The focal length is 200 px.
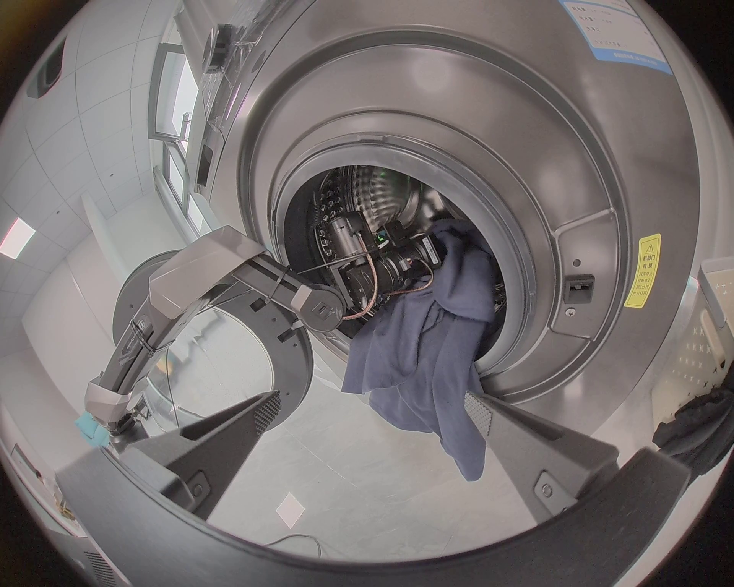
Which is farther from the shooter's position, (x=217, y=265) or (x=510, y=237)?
(x=217, y=265)

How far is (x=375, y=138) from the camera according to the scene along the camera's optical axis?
0.366 ft

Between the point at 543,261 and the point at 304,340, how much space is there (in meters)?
0.38

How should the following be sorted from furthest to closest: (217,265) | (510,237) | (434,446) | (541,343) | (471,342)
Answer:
(434,446)
(471,342)
(217,265)
(541,343)
(510,237)

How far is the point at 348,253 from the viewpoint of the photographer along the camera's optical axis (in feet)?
0.76

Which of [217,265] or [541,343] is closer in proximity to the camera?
[541,343]

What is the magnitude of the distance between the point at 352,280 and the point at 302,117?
0.17 metres

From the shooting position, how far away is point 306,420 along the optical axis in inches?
26.25

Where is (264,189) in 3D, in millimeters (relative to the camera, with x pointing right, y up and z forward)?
(-126, 127, 209)

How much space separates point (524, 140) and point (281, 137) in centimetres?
19.2

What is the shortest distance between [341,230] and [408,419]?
31.6 cm

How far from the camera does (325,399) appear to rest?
2.348ft

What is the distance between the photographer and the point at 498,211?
0.10m

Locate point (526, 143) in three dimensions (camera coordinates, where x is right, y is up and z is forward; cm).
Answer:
(8.4, 7.9, 7.2)

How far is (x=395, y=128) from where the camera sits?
10.5cm

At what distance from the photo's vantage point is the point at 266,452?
1.923 ft

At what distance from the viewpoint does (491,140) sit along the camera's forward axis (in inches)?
3.22

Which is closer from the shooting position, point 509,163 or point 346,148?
point 509,163

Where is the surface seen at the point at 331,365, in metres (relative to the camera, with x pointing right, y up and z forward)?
(-0.091, -0.184, 0.481)

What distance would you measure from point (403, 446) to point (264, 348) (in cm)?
44.6

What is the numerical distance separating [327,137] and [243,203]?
0.606 ft

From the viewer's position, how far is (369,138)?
113mm

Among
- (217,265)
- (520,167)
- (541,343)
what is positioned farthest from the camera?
(217,265)
